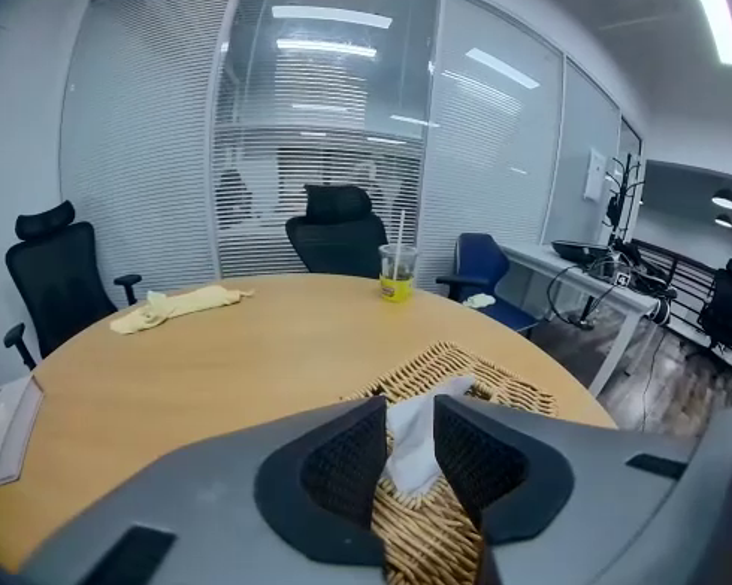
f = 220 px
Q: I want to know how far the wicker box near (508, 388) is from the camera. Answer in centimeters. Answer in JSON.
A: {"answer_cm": 15.4}
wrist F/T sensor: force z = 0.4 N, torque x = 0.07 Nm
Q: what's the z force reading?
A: 0.4 N
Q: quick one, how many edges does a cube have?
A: 12 edges
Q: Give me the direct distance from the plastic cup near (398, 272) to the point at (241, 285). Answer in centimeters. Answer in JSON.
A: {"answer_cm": 42.8}
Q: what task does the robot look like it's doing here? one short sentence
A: It seems to be picking up or placing a white tissue or cloth at the wicker basket.
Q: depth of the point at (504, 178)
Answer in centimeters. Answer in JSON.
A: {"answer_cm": 116.3}
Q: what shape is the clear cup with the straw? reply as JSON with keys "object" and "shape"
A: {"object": "clear cup", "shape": "roughly cylindrical"}
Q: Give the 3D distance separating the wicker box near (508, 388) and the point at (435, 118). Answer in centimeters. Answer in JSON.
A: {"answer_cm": 133.2}
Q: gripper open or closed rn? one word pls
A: Open
